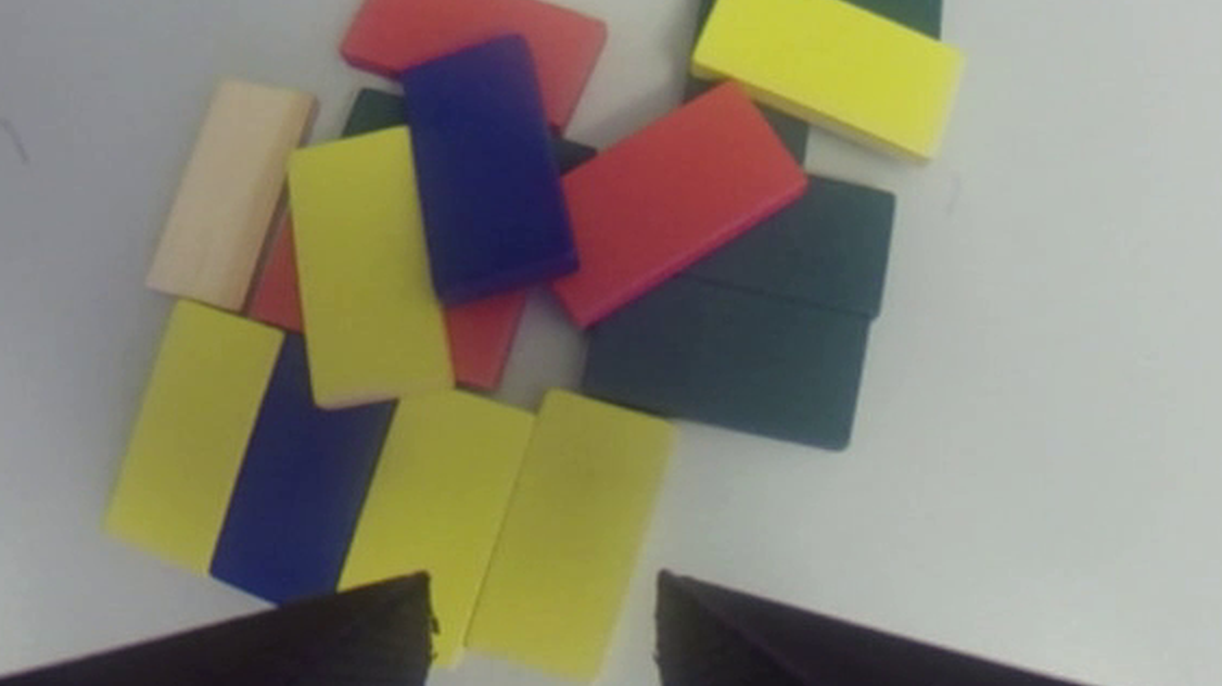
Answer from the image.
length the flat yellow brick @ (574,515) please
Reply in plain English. It's about 4.1 cm long.
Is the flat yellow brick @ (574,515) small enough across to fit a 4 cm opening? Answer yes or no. Yes
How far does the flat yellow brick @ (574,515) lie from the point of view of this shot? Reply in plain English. It's 14.7 cm away.
